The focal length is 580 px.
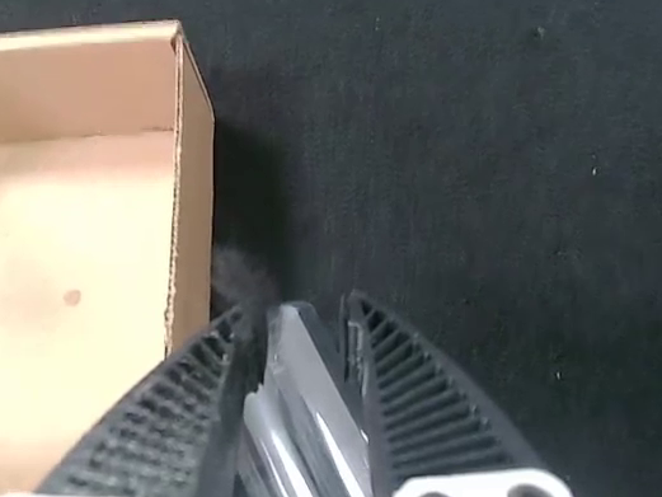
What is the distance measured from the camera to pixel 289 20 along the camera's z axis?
0.247 m

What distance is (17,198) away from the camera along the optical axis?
226mm

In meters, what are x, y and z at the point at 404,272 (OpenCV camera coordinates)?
(0.026, 0.009, 0.204)

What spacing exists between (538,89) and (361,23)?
7.7cm

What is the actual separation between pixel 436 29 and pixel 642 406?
6.25 inches

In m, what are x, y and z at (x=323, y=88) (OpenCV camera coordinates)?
(-0.003, -0.065, 0.233)

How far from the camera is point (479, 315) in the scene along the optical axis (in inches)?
7.75

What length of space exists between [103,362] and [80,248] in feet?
0.149

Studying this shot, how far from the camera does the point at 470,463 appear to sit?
8.7 cm

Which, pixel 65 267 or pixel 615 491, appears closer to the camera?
pixel 615 491

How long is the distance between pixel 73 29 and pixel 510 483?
0.851 ft

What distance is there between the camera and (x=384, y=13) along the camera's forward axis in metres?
0.243

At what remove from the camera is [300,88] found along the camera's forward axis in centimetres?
23.4

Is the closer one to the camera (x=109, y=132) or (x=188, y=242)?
(x=188, y=242)

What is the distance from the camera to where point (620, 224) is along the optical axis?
203 millimetres

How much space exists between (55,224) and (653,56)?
239 millimetres

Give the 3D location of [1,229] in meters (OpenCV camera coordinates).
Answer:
(-0.128, -0.007, 0.222)

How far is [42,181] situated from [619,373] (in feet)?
0.724

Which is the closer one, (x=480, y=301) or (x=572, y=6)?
(x=480, y=301)

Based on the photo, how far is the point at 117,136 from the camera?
23.2 centimetres

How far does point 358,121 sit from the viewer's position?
0.743ft
